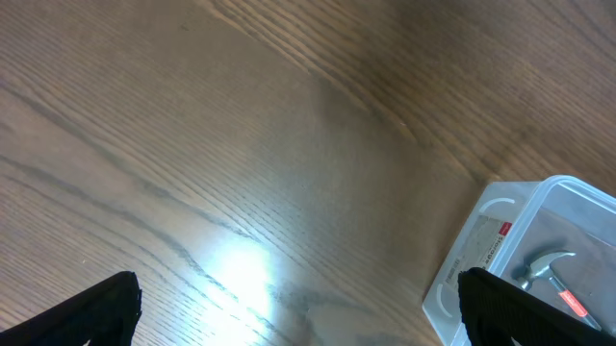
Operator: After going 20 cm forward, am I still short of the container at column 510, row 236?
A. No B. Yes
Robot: A. No
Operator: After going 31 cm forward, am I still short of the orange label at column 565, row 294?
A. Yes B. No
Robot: B. No
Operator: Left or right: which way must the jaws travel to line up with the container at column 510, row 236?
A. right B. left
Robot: A. right
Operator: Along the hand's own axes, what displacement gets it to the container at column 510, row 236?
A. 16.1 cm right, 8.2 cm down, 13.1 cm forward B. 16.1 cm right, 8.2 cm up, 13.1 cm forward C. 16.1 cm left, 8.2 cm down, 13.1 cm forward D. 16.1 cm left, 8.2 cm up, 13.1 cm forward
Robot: A. 16.1 cm right, 8.2 cm down, 13.1 cm forward
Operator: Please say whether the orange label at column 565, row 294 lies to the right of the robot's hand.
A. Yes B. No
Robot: A. Yes
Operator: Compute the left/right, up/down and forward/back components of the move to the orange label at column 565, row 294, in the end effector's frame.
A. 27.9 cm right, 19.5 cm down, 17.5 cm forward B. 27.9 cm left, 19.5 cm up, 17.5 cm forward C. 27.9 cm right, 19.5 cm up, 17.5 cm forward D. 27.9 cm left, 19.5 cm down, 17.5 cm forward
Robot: A. 27.9 cm right, 19.5 cm down, 17.5 cm forward
